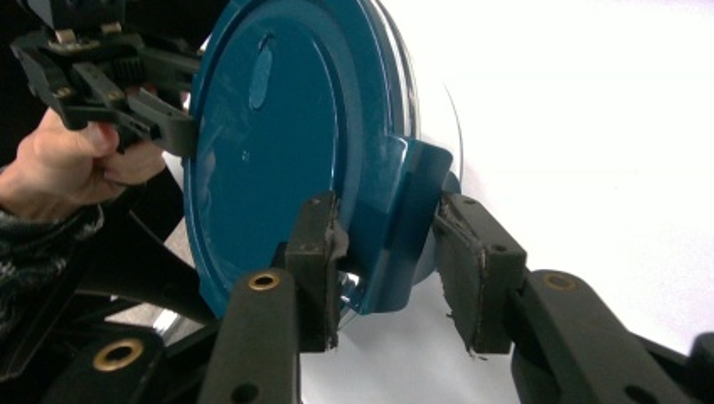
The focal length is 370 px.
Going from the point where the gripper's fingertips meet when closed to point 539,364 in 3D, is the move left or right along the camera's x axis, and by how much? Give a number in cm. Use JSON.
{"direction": "right", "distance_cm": 2.3}

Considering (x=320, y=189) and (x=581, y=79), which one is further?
(x=581, y=79)

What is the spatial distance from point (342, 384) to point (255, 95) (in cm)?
14.3

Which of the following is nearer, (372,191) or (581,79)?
(372,191)

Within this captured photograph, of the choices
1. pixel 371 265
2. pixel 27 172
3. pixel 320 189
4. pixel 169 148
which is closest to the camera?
pixel 371 265

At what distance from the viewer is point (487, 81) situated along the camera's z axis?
0.20 m

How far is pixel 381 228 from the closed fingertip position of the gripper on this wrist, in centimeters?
2.5

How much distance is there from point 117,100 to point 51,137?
78 mm

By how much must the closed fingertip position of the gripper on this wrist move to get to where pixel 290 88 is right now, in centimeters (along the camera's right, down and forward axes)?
(-3.2, -4.7, 1.9)

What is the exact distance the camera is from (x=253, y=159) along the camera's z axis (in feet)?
0.53

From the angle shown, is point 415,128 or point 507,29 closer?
point 415,128

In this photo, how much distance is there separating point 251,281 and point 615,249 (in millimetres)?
137

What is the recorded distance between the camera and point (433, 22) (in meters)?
0.24

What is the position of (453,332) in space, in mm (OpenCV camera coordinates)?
(42, 57, 159)

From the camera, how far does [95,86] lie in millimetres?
189

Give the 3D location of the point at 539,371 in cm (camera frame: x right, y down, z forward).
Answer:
(3.2, 3.0, 6.4)

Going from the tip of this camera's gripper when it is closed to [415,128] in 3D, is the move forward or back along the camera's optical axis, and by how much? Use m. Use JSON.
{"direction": "back", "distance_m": 0.021}

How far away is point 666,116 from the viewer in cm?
14.5

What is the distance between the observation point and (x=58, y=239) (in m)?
0.31

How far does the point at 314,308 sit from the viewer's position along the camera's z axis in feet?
0.24

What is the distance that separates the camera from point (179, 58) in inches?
8.89

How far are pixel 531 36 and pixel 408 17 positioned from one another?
93 mm

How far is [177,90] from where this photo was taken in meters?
0.23

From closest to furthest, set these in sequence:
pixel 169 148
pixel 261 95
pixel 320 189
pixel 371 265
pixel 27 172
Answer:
pixel 371 265 < pixel 320 189 < pixel 261 95 < pixel 169 148 < pixel 27 172

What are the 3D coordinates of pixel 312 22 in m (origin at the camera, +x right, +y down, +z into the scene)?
(-0.014, -0.059, 0.119)

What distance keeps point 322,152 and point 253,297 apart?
58 mm

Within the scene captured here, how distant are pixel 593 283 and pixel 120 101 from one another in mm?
230
